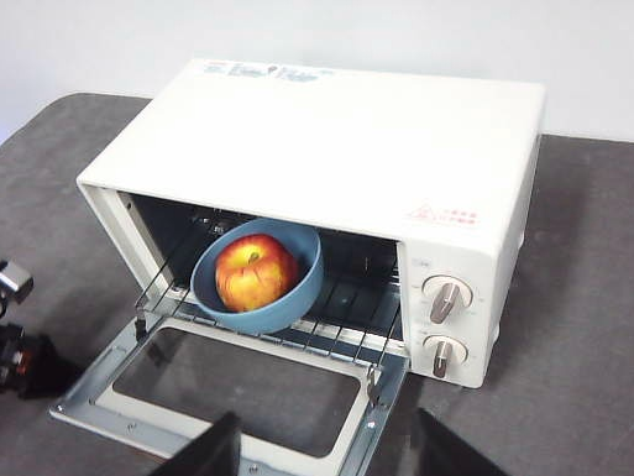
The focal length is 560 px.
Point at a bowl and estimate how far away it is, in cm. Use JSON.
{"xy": [288, 303], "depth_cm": 44.2}
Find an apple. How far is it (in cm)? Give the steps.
Position in the image: (251, 272)
Edges: (218, 294), (287, 250)
Apparent size = √((287 − 218)² + (294 − 250)²) = 82 px
Physical size ≈ 7.0 cm
Distance = focal length × physical size ÷ apparent size = 560 × 7.0 ÷ 82 = 47.8 cm
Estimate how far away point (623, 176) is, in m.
0.68
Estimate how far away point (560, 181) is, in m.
0.69
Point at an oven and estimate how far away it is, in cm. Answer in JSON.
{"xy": [387, 160], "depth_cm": 43.6}
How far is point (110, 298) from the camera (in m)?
0.67
